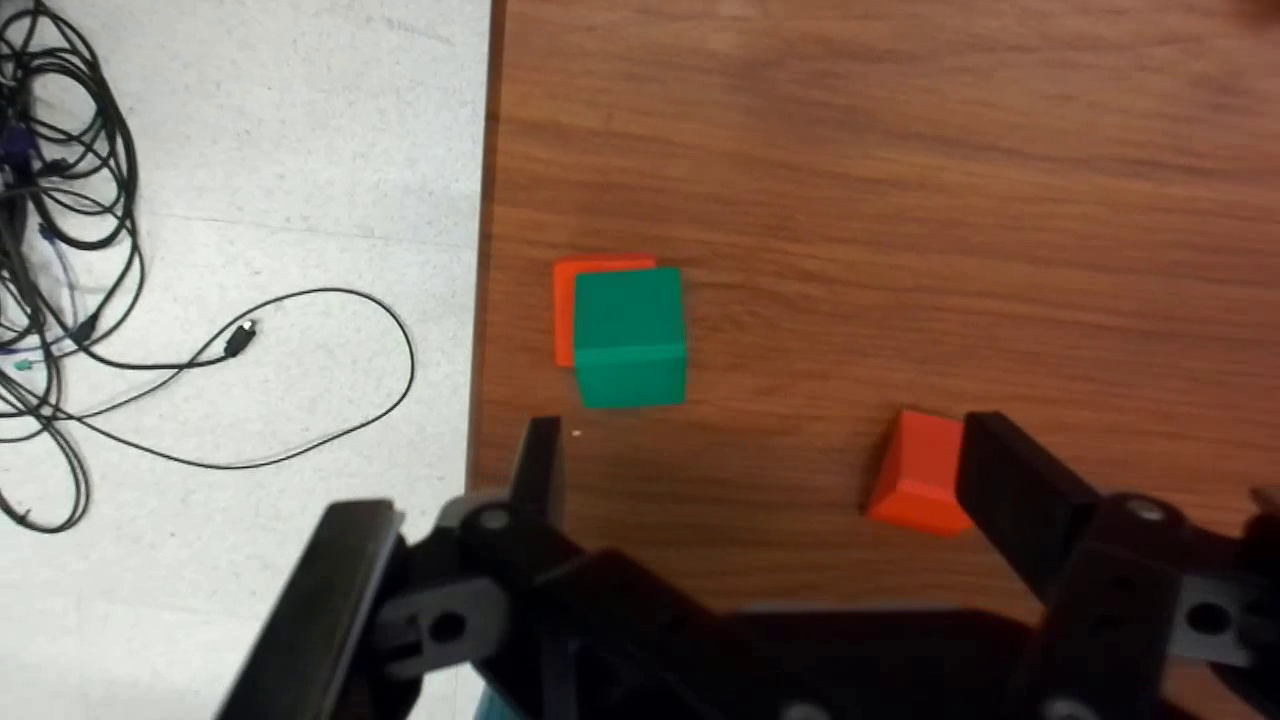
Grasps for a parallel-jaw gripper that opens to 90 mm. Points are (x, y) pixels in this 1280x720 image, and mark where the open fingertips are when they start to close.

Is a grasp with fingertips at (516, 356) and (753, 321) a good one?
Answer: Yes

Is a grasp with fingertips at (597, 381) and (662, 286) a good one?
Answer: No

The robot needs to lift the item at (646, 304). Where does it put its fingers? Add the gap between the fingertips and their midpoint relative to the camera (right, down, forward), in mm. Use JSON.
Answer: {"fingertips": [[549, 336], [721, 336]], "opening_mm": 52, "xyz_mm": [-2, -8, 223]}

